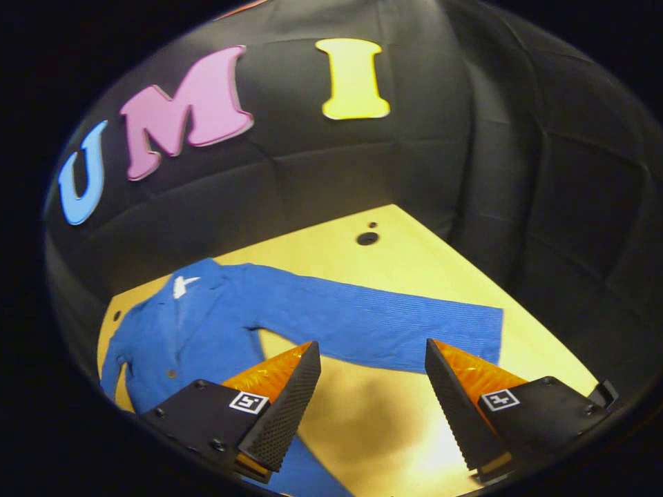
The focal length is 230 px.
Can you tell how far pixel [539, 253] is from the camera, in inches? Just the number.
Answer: 18
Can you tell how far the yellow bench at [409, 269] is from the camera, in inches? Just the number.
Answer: 15
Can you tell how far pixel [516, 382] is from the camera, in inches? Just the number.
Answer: 2
